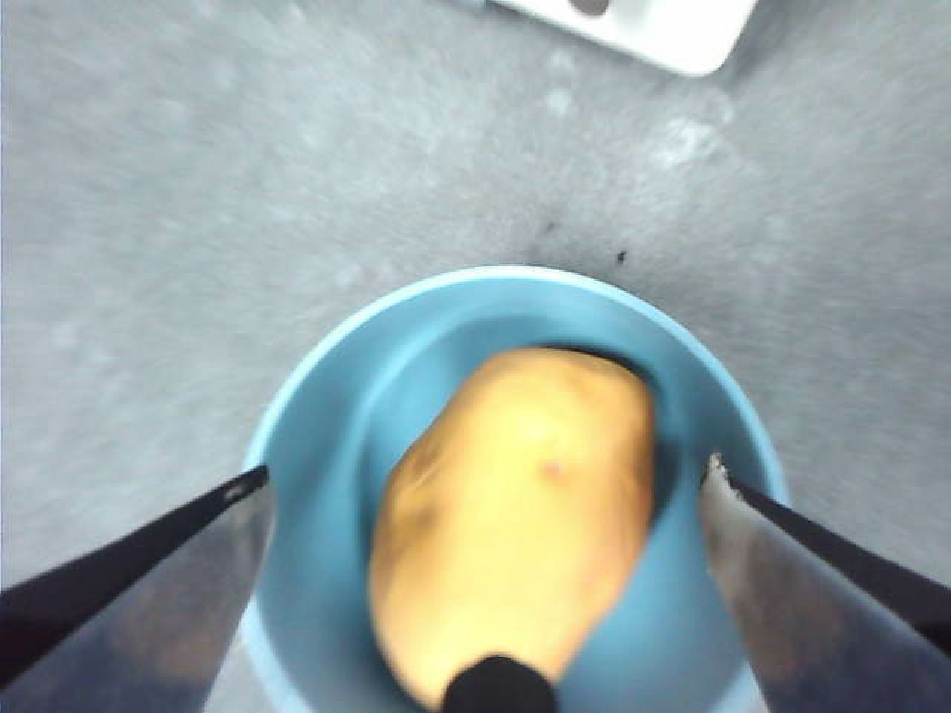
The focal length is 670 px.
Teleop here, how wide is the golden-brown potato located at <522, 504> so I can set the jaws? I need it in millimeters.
Roughly 60 mm.
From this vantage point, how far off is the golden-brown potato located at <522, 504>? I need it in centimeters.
Roughly 14.6 cm.
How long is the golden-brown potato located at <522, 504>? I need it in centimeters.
Roughly 9.3 cm.
